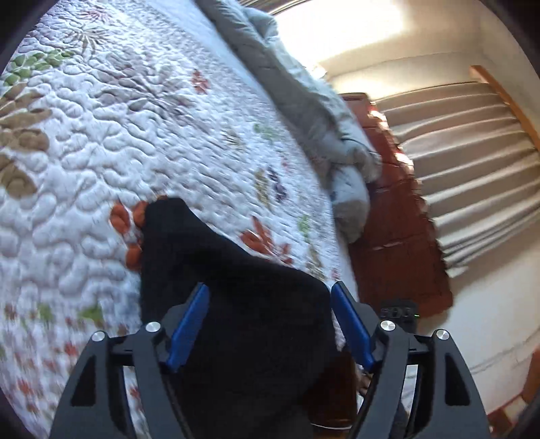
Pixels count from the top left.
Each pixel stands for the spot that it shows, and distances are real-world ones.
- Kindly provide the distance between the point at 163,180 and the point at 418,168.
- Around 138.2 centimeters.
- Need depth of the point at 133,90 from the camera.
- Around 15.9 centimeters.
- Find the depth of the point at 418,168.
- Around 102.0 centimeters.
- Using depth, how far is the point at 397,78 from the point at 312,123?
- Around 164.2 centimeters.
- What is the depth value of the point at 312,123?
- Around 73.4 centimeters.
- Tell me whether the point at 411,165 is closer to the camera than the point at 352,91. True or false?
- True.
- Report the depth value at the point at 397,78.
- Around 133.7 centimeters.
